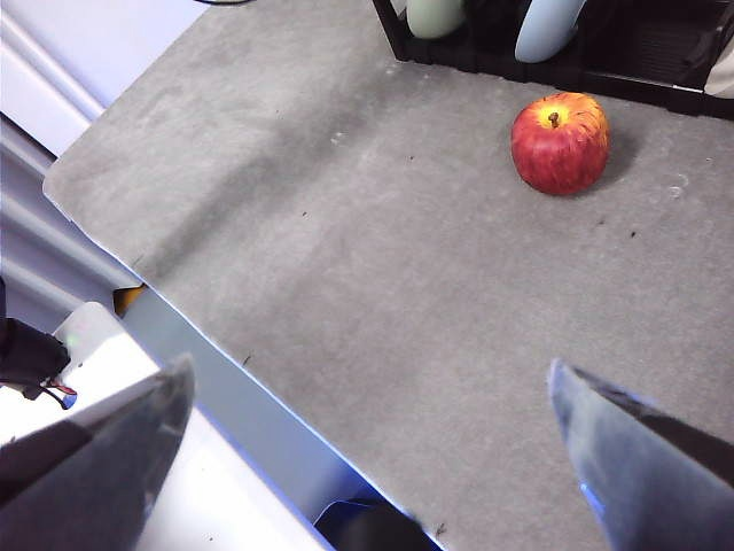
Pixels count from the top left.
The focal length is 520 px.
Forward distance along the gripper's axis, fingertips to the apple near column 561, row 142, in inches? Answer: about 10.4 inches
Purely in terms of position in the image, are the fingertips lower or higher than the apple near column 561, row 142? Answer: lower
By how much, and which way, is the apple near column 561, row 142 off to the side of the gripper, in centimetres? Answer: 13.4 centimetres to the right
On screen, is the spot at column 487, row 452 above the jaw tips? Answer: no
